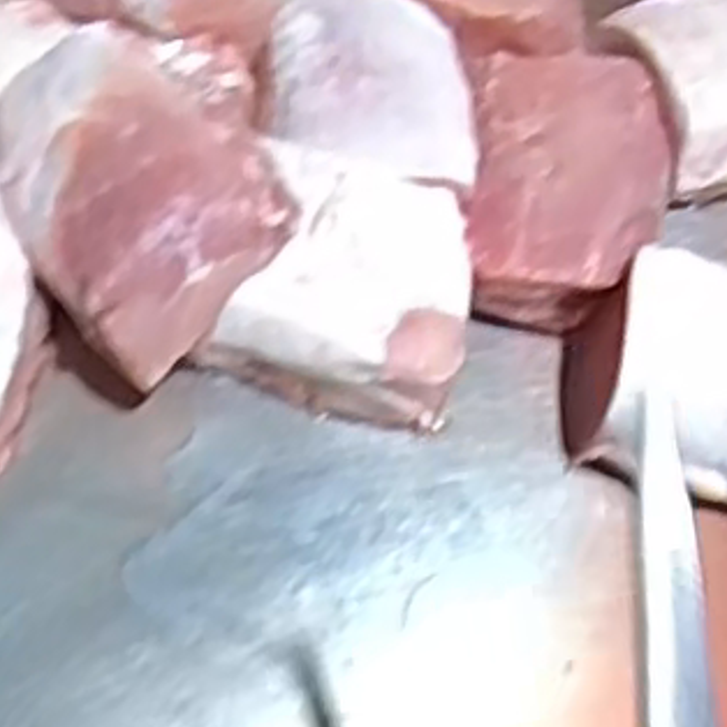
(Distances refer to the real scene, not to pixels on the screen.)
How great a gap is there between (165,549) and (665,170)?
35.1 centimetres

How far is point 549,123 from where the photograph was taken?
2.550 feet

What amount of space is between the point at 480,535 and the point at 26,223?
284 millimetres

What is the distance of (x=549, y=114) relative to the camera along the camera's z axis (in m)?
0.781

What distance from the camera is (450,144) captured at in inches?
29.90

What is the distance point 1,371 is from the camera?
67.9 centimetres

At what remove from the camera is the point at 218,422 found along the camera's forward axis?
0.724m

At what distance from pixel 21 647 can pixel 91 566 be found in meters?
0.055

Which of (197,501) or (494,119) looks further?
(494,119)

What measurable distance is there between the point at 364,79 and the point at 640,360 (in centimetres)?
22.3

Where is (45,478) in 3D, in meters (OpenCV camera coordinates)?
(-0.166, 0.059, 0.700)

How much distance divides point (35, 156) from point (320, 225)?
0.152m

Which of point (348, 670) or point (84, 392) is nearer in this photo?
point (348, 670)

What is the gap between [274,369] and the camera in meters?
0.733

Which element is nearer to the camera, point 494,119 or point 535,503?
point 535,503

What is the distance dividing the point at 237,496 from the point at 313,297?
109mm

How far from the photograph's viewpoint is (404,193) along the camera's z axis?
735 mm

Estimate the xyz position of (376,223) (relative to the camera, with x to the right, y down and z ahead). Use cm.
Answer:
(0.6, -7.2, 72.5)

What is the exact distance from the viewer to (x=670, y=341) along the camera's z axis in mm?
683

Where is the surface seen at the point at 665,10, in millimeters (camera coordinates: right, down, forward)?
(174, -202, 834)

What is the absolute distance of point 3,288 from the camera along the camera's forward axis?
0.700 meters
